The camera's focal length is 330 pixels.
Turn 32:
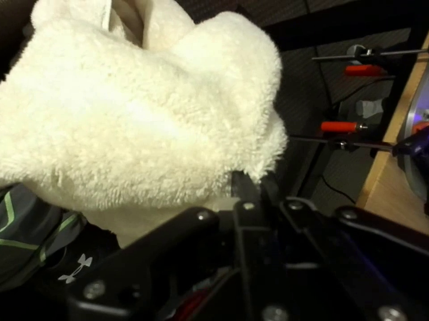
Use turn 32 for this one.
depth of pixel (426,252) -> 10.3 centimeters
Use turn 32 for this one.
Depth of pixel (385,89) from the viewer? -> 192.0 centimeters
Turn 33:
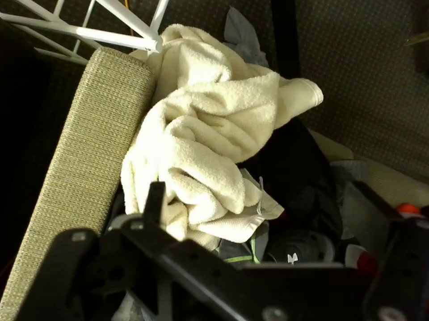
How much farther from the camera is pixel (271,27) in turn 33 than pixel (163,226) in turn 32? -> 112.4 centimeters
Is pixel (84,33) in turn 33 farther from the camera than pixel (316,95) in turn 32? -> no
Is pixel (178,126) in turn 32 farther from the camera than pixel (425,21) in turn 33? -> no
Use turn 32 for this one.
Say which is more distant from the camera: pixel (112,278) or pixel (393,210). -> pixel (393,210)
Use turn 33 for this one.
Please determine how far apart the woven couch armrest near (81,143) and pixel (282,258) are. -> 39.3 centimeters
